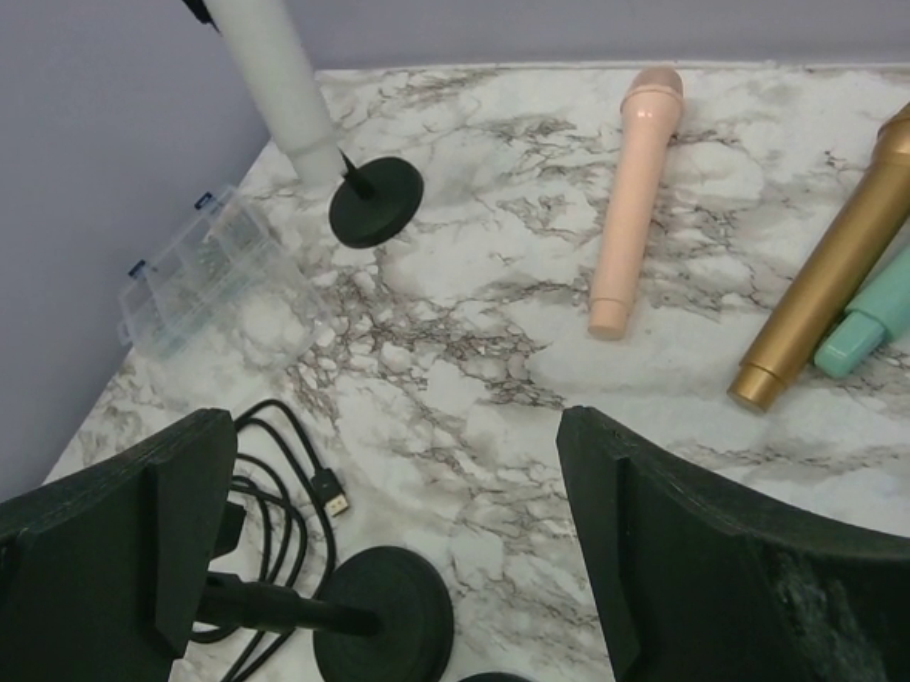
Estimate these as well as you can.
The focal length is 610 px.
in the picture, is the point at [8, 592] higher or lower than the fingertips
Lower

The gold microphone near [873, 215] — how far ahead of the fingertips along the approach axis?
Approx. 21.1 cm

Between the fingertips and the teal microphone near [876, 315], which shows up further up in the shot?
The teal microphone near [876, 315]

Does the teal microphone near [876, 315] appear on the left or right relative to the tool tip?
Right

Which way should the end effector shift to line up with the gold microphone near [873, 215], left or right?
Right

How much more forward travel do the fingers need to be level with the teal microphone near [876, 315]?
Approx. 15.0 cm

